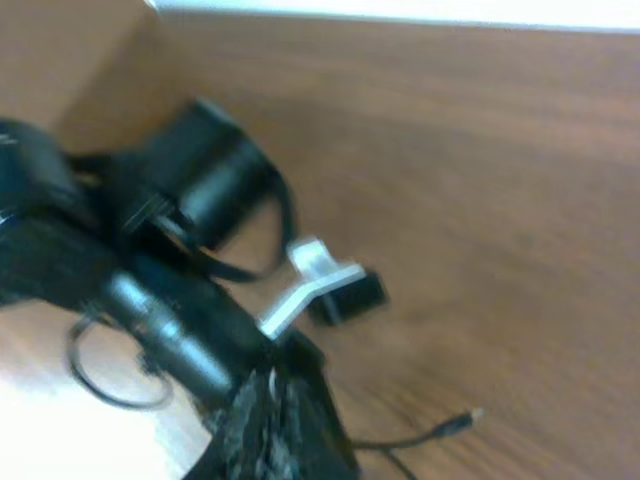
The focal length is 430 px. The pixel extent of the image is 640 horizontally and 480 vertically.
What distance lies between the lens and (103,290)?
7.48 inches

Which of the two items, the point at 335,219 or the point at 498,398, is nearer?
the point at 498,398

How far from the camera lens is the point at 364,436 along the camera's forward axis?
0.341m

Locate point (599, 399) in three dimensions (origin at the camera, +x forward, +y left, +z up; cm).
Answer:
(30.6, -18.5, -10.6)

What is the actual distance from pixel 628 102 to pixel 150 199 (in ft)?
1.365

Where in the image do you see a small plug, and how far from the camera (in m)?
(466, 422), 0.324 m

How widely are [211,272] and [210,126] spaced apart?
8.4cm

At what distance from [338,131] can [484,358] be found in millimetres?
292

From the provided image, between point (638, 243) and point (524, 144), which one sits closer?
point (638, 243)

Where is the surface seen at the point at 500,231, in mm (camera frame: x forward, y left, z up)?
(385, -153, 7)

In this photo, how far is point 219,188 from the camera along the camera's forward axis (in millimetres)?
213

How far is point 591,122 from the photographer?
0.406 metres

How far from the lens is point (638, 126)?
38.9 cm

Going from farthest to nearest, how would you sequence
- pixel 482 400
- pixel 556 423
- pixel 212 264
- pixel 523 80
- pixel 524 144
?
1. pixel 523 80
2. pixel 524 144
3. pixel 482 400
4. pixel 556 423
5. pixel 212 264

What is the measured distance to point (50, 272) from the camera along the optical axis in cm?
16.5

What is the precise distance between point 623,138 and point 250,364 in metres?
0.367

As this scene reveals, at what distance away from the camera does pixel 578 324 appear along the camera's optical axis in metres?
0.332

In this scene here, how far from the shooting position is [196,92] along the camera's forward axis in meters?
0.654
